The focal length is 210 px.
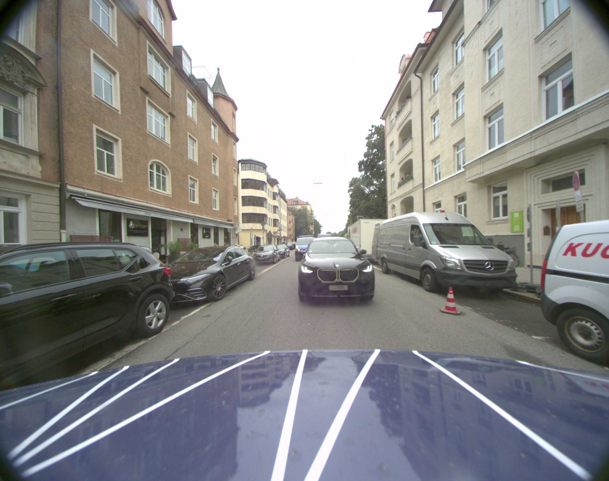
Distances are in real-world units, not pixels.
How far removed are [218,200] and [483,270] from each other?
70.4 ft

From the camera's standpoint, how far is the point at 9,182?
22.2ft

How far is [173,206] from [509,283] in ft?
56.7

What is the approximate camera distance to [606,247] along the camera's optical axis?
8.32 ft

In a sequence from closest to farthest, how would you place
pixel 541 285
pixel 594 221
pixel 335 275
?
pixel 541 285, pixel 335 275, pixel 594 221

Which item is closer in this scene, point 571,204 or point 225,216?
point 571,204

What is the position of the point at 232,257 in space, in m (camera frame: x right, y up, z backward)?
(-2.96, -0.59, -8.70)

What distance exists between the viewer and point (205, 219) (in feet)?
61.1

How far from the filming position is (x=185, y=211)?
15978 millimetres

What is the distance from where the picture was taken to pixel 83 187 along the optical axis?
899 centimetres

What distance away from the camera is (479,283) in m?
5.27

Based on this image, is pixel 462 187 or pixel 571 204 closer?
pixel 571 204

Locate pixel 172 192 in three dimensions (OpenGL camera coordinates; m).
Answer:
(-9.09, 3.46, -14.62)

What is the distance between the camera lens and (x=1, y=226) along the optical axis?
8.06 m

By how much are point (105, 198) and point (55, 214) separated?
2.05m

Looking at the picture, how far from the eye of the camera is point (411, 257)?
7203 mm

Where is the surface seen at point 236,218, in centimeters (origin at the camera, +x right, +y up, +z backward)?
(-808, 286, -2508)

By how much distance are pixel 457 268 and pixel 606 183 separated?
6.99 meters

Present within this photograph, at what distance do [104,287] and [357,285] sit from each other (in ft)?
14.5

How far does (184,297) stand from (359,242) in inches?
429

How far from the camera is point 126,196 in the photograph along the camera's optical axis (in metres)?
11.0

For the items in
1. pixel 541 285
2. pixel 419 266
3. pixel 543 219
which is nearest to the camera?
pixel 541 285

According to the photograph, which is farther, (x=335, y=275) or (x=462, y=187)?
(x=462, y=187)
